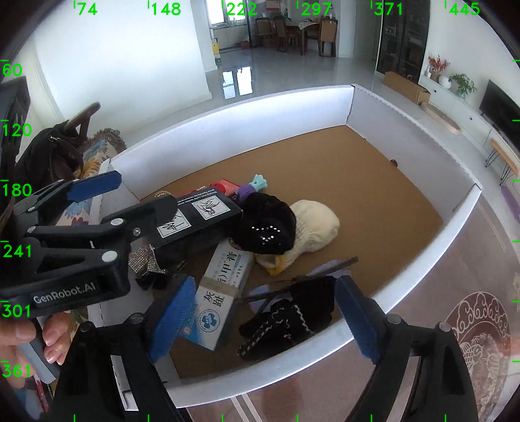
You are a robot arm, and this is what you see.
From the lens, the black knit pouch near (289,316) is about 0.140 m away.
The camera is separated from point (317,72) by 2.082 m.
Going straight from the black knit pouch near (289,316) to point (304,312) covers 0.011 m.
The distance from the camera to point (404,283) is 0.114 m.
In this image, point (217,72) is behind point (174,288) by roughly 2.247 m.
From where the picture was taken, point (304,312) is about 0.140 m away.
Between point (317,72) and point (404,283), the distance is 2.947 m.
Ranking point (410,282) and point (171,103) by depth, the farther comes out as point (171,103).
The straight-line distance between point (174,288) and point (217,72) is 3.303 m.
